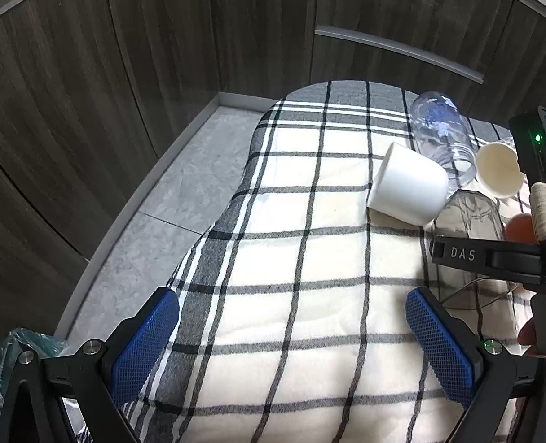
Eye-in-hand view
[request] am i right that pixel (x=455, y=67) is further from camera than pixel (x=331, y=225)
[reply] yes
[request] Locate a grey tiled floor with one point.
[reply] (x=188, y=193)
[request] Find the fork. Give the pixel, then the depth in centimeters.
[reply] no fork in this image
